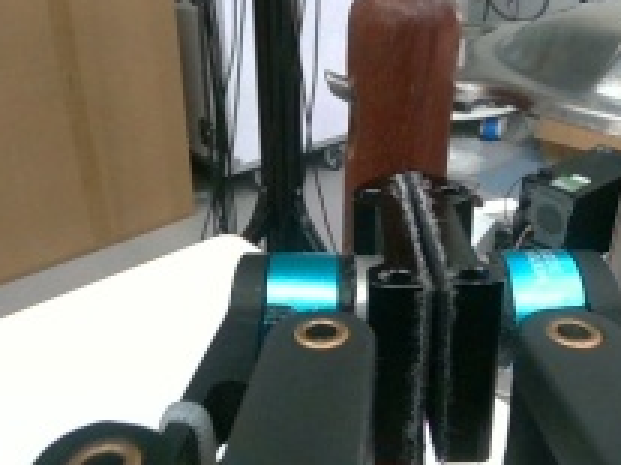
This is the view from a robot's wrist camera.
Operator: What's the depth to the surface at [82, 253]?
Robot: 215 cm
Operator: Is the surface at [115, 214] less than 300 cm away from where the picture was taken?
Robot: Yes
Operator: Which of the surface at [295, 286] and the surface at [106, 217] is at the front, depth-wise?
Robot: The surface at [295, 286]
Operator: What's the camera depth reading for the surface at [76, 223]?
Robot: 209 cm
Operator: What's the difference between how far the surface at [82, 145] is and how far the surface at [280, 244] is from the camera?
Robot: 33 cm
Operator: Could you work out the distance between the surface at [115, 214] and the surface at [76, 223]?
Robot: 13 cm
